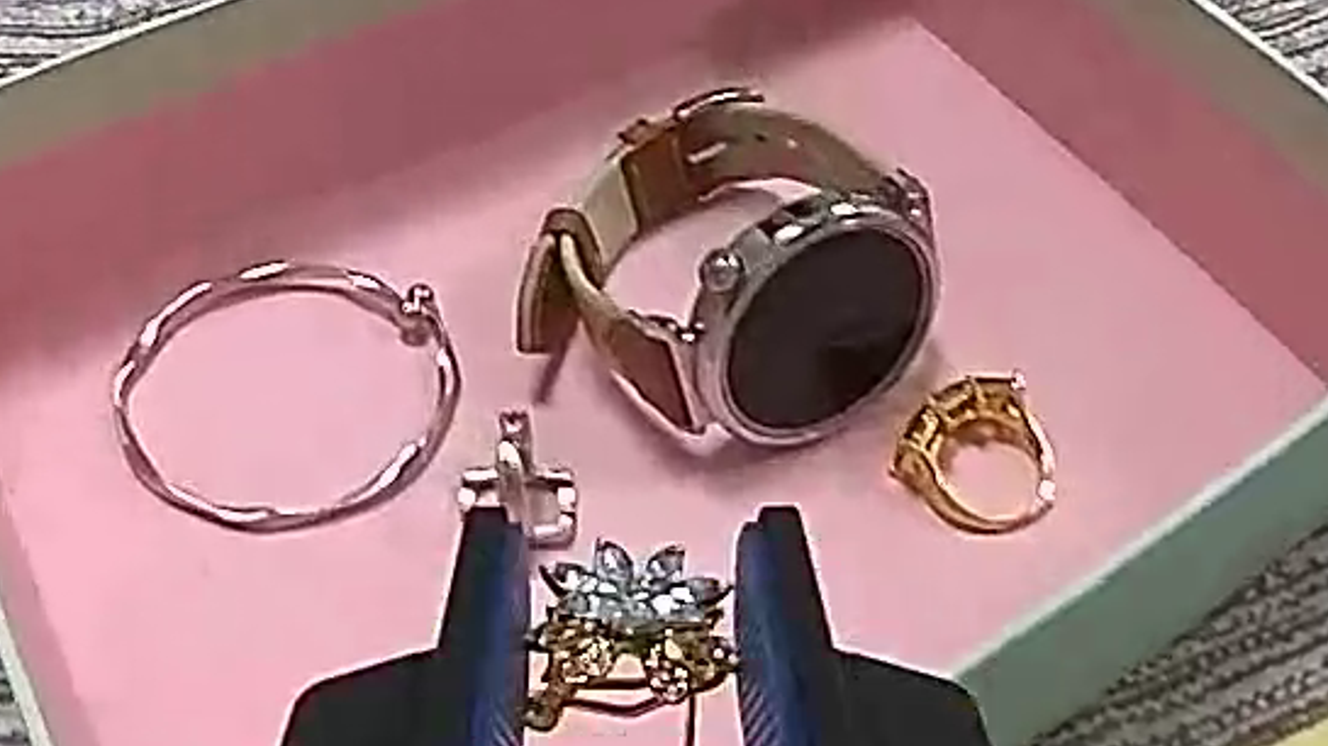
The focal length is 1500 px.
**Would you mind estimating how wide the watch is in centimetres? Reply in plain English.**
My estimate is 6.1 cm.

